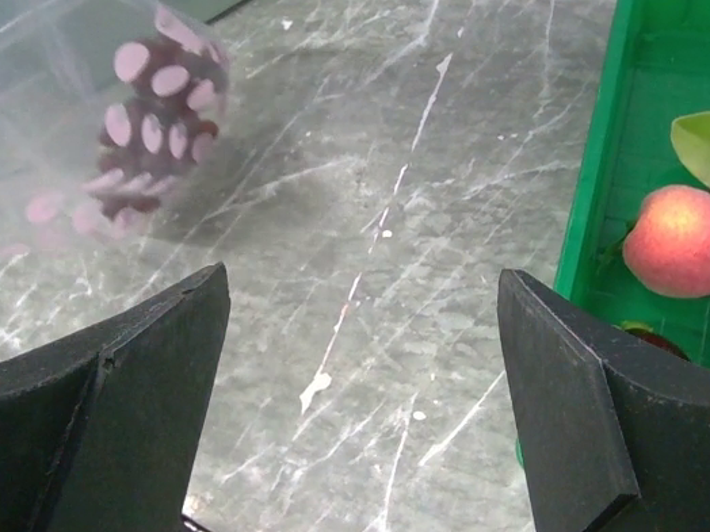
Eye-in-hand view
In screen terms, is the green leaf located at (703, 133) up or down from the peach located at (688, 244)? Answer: Up.
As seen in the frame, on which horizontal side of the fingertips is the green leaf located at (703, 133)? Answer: Right.
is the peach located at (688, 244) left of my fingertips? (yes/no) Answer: No.
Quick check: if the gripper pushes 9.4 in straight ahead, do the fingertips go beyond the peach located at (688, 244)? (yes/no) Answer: Yes.
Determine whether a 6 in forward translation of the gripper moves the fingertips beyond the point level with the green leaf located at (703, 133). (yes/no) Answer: No.
